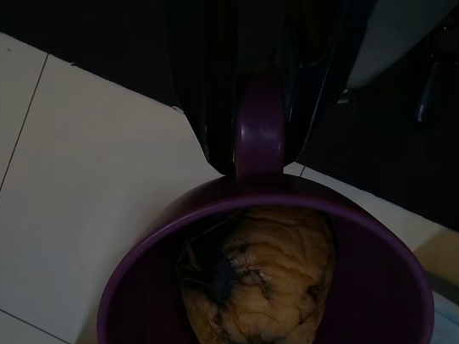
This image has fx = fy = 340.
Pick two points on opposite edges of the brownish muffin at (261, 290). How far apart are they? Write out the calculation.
True size ≈ 5.9 cm
Edge pixels: (186, 312), (332, 271)
Size in pixels = sqrt((332 - 186)^2 + (312 - 271)^2) = 152 px
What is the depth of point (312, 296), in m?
0.12
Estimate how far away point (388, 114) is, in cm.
64.1
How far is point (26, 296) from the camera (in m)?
0.69
